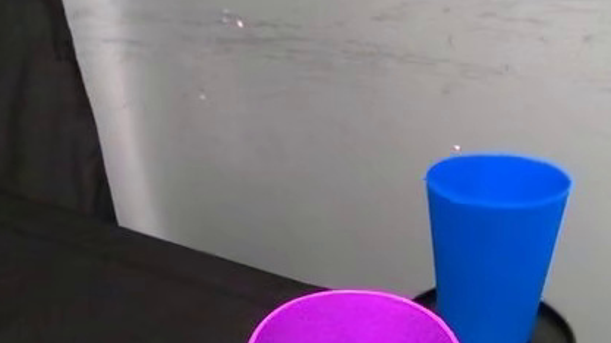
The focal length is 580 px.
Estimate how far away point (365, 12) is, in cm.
70.6
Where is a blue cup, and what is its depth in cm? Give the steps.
Location: (495, 205)
Edge pixels: (434, 256), (551, 256)
Size in the image = 551 − 434 = 117 px
Physical size ≈ 5.0 cm
Distance = focal length × physical size / size in the image = 580 × 5.0 / 117 = 24.8 cm
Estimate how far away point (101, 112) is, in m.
1.029
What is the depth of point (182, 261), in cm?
55.4
